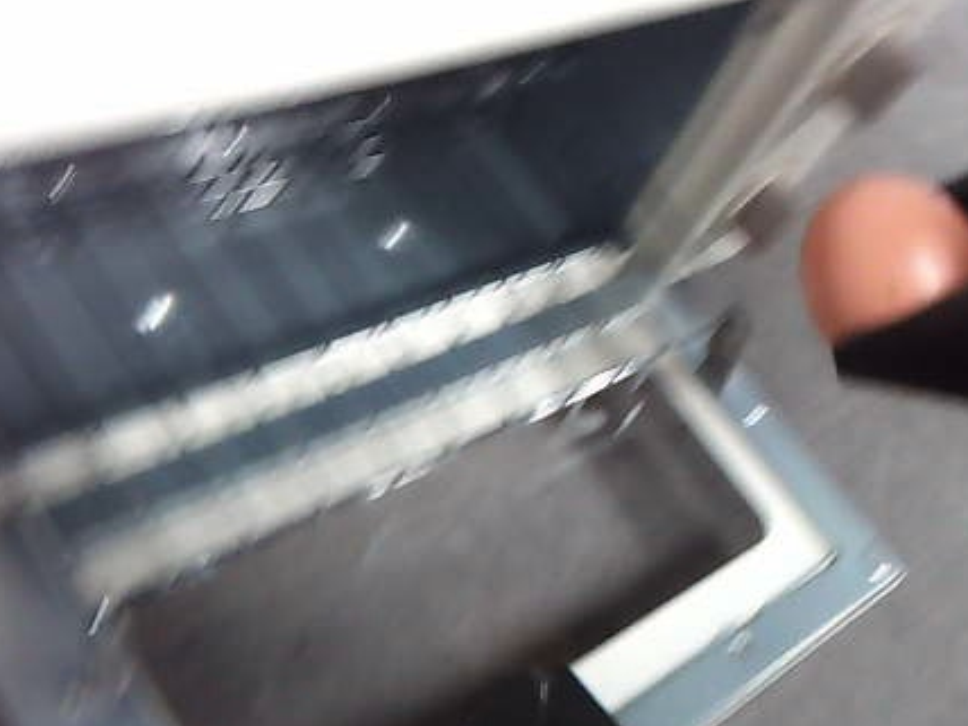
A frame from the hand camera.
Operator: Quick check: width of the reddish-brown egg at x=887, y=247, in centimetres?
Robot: About 3.9 cm
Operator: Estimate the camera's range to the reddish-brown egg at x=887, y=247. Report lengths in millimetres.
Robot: About 231 mm
